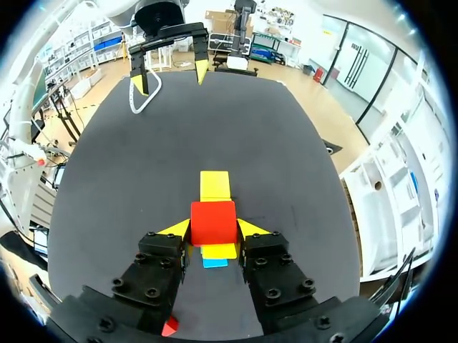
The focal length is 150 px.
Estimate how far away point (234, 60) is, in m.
1.909
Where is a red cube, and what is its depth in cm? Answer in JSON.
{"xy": [213, 222], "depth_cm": 9.8}
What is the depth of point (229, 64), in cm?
197.0
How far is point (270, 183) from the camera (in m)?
0.267
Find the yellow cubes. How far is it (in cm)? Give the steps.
Position in the image: (215, 184)
Endpoints: (200, 186), (230, 186)
Apparent span = 230 − 200 = 30 px
Physical span ≈ 3.1 cm
Distance from the camera = focal length × physical span ÷ apparent span = 150 × 3.1 ÷ 30 = 15.5 cm
